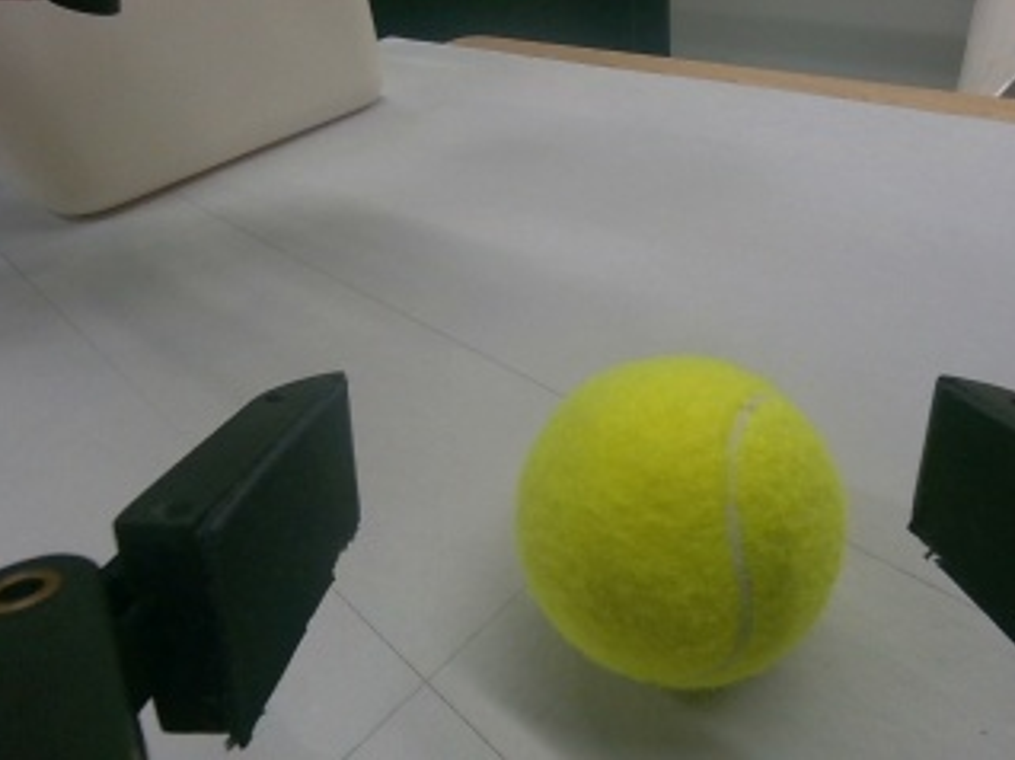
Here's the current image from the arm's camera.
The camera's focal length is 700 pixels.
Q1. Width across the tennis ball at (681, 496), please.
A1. about 6.2 cm

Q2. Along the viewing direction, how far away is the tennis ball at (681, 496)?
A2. about 11.7 cm

